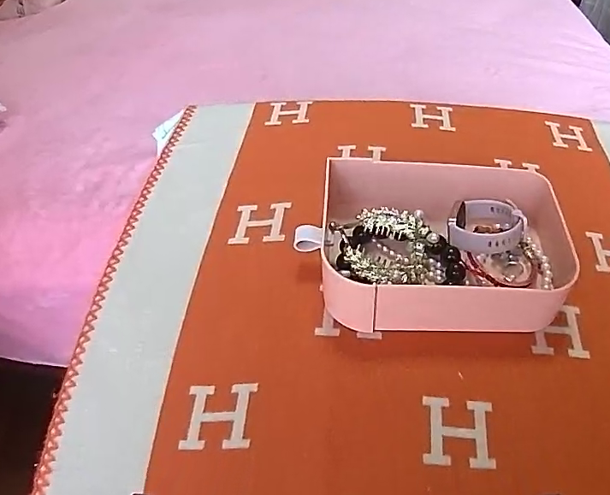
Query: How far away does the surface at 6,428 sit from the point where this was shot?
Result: ~103.3 centimetres
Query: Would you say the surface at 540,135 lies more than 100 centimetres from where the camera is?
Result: no
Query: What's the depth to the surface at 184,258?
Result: ~41.4 centimetres
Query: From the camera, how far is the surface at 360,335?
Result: ~35.0 centimetres
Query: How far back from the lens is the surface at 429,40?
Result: ~96.3 centimetres
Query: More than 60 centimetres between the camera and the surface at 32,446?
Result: yes
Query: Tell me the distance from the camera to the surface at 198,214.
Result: ~44.9 centimetres
